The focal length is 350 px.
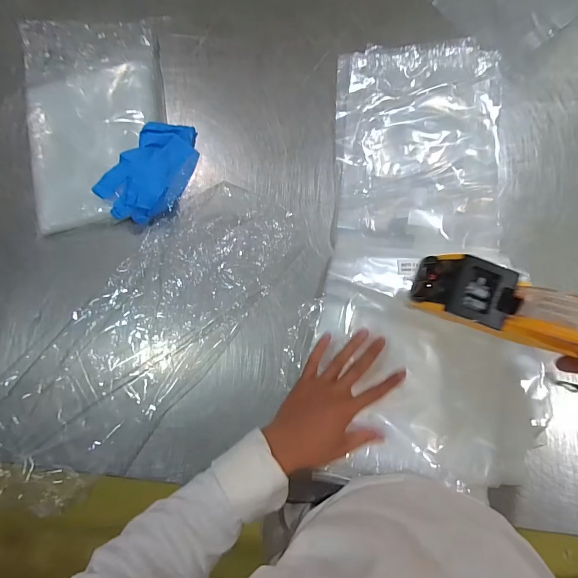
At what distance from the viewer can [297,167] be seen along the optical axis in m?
0.546

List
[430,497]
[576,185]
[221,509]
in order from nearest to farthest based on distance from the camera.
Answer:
[221,509], [430,497], [576,185]

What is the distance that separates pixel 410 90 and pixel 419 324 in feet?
1.162

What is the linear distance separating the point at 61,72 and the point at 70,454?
0.579m

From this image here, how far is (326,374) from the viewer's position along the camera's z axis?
42.2cm

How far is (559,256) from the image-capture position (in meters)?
0.495

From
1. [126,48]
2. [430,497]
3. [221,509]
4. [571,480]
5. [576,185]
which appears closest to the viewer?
[221,509]

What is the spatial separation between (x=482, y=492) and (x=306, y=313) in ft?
1.022

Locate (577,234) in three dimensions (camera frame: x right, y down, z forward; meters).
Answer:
(0.409, -0.077, 0.497)

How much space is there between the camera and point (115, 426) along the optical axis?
1.650ft

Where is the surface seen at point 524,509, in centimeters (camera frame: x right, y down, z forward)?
(30.2, 28.2, 44.9)

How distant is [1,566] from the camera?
112.5 centimetres

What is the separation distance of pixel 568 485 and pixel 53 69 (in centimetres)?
94.9

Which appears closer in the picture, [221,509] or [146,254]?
[221,509]

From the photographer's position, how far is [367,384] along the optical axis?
1.385 feet

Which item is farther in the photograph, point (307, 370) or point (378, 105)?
point (378, 105)

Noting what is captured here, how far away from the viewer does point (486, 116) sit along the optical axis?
20.21 inches

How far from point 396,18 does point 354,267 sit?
0.421m

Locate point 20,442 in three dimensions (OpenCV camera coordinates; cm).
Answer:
(-39.8, 22.9, 52.1)

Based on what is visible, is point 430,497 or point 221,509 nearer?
point 221,509

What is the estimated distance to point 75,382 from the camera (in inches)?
20.39

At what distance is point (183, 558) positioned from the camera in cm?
32.0

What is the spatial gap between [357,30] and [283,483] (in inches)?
25.48
